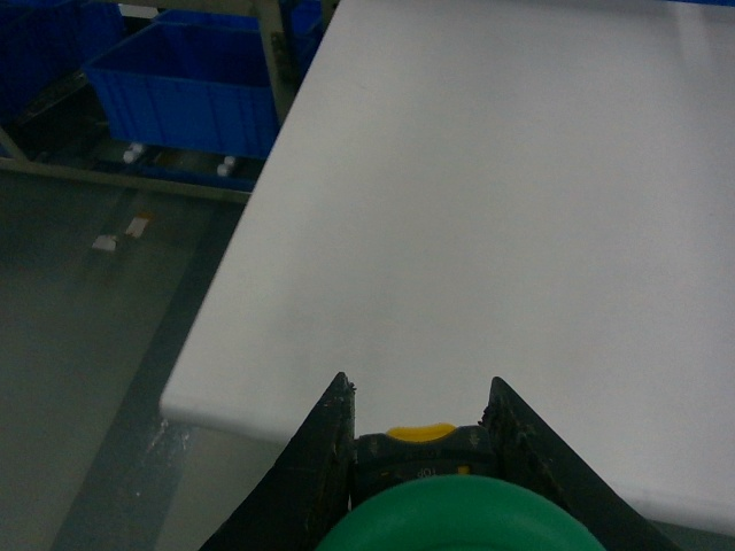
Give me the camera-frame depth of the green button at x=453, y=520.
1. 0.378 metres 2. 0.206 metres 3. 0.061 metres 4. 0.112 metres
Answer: 3
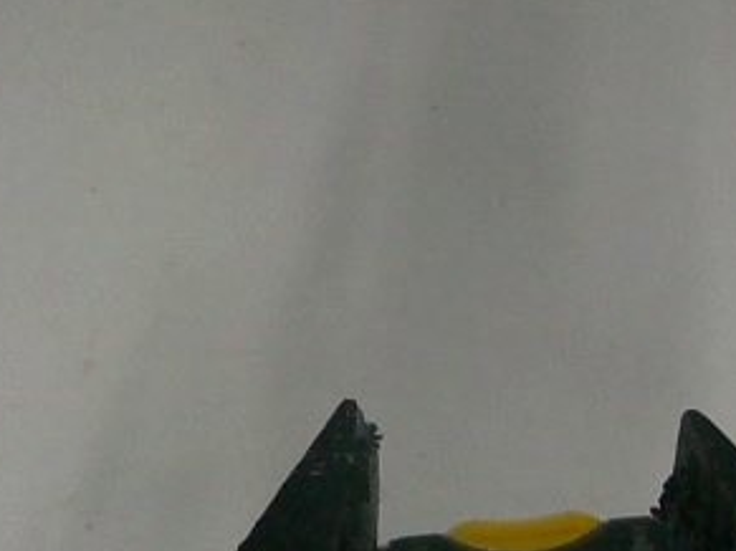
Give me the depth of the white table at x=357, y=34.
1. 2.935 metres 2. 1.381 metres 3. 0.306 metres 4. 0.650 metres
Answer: 3
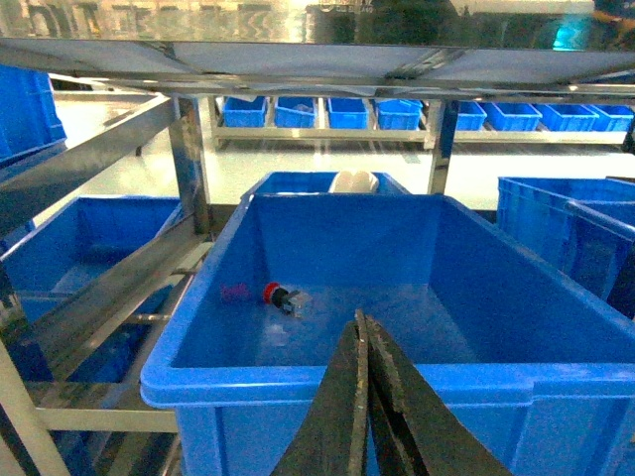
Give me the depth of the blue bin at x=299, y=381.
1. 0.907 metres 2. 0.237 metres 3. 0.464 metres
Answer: 2
